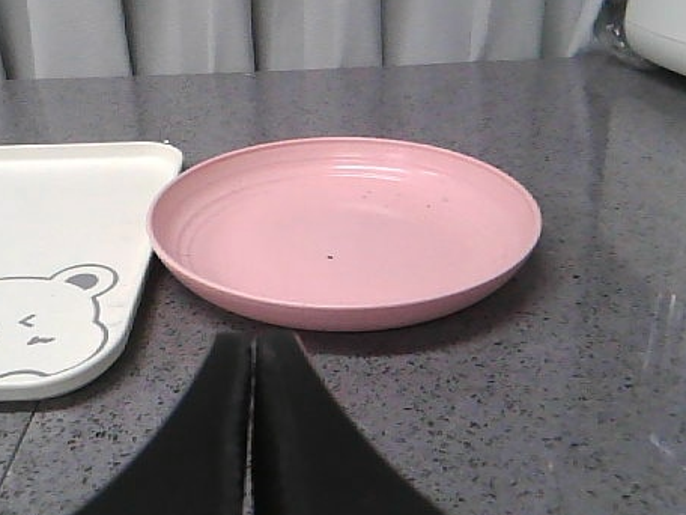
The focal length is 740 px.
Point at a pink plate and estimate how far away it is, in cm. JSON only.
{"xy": [346, 225], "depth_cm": 41.0}
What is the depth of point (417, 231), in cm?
39.9
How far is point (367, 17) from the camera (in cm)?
73.4
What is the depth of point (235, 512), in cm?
7.1
